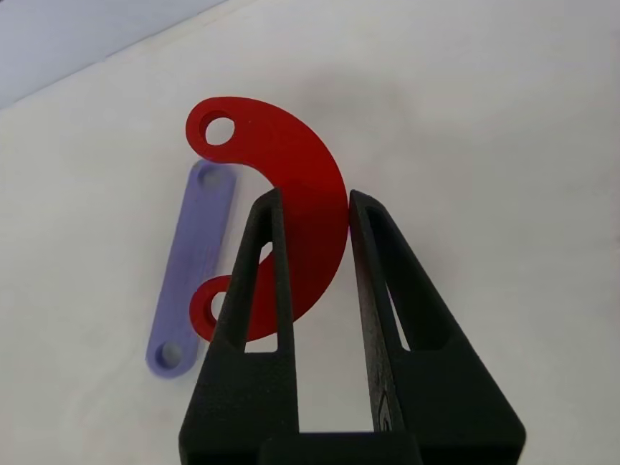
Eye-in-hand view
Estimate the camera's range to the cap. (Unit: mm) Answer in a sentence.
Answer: I can't tell, because I don't see any cap.
Depth reading at the spot at pixel (353,430) (mm)? Tell me briefly.
Answer: Looks like 172 millimeters.
If you stretched a string from the spot at pixel (222,261) straight to the lilac bar at pixel (191,257), how long would it be (mm)? Tell me briefly.
Answer: Estimated: 12 millimeters.
Find the distance between the spot at pixel (537,84) and the camera. (Unit: mm) Answer in a sentence.
Answer: It's 193 millimeters away.
Point to a red curve, then give the depth in mm.
Answer: (289,185), 131 millimeters
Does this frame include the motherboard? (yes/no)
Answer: No.
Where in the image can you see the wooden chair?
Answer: I can't see the wooden chair here.
